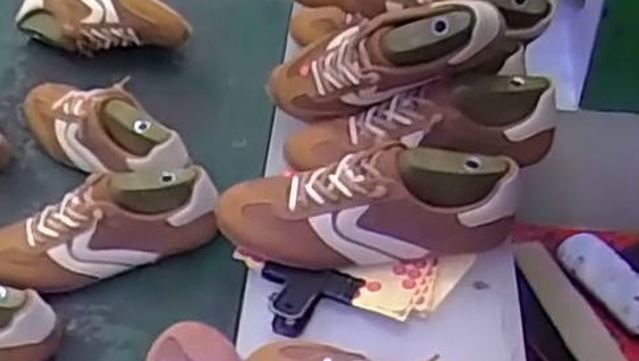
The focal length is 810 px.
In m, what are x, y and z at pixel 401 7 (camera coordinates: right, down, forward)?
(0.083, -0.175, 0.813)

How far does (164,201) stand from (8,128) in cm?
32.2

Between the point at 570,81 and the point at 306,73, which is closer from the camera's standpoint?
the point at 306,73

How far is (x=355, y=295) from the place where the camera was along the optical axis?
2.396ft

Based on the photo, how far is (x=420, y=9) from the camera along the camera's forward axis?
779 mm

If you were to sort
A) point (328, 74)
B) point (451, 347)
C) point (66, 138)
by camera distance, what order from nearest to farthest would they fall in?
point (451, 347), point (328, 74), point (66, 138)

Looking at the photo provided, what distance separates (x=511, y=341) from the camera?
2.324 ft

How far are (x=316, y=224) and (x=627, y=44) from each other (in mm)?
480

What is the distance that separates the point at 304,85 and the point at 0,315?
36.1 cm

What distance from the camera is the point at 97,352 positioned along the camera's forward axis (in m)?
0.786

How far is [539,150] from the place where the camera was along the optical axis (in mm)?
811

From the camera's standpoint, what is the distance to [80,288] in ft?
2.711

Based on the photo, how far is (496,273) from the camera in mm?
756

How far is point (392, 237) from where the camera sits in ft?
2.418

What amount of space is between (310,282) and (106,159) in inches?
12.18

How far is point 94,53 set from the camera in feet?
3.532

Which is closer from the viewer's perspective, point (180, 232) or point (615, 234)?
point (180, 232)

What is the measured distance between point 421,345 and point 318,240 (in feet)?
0.426

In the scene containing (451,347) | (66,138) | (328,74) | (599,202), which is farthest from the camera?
(599,202)

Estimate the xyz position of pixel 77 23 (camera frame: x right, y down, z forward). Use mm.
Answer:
(-316, -205, 1052)

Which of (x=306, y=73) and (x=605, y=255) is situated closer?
(x=306, y=73)

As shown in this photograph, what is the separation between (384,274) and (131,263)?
0.265 m

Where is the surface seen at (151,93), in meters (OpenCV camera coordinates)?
(-0.223, -0.116, 1.072)
